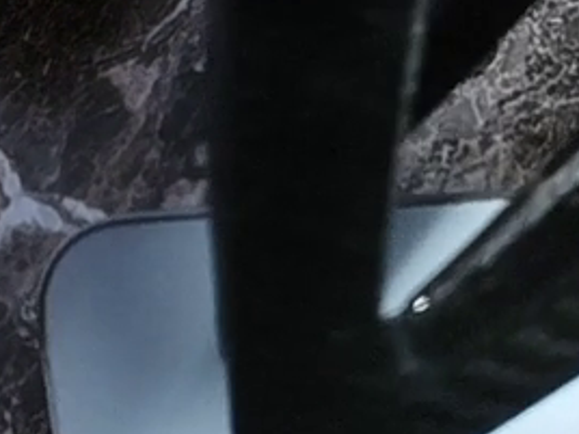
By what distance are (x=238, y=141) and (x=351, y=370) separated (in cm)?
2.1

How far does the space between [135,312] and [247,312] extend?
3.6 cm

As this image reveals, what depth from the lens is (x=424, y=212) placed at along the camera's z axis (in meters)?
0.09

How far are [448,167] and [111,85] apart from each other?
3.23 inches

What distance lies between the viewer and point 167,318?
0.09 m

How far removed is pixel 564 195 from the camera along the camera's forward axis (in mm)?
50

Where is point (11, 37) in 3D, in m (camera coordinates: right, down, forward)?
(-0.074, -0.048, 0.185)

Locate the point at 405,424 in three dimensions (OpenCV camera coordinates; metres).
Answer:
(0.010, 0.017, 0.060)

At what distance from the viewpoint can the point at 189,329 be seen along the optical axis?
0.09m

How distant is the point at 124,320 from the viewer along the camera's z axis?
0.09 m

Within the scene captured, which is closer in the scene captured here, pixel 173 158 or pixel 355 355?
pixel 355 355

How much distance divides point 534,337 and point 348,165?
0.066 ft

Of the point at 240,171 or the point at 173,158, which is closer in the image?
the point at 240,171

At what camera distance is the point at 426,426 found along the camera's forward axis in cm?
6.0

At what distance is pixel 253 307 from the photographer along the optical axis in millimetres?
53

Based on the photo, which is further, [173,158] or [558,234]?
[173,158]

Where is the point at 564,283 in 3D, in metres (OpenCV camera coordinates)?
(0.019, 0.005, 0.049)

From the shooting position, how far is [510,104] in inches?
6.13

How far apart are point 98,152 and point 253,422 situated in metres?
0.12

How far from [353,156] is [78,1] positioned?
160mm

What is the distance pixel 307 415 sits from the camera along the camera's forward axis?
0.06 metres
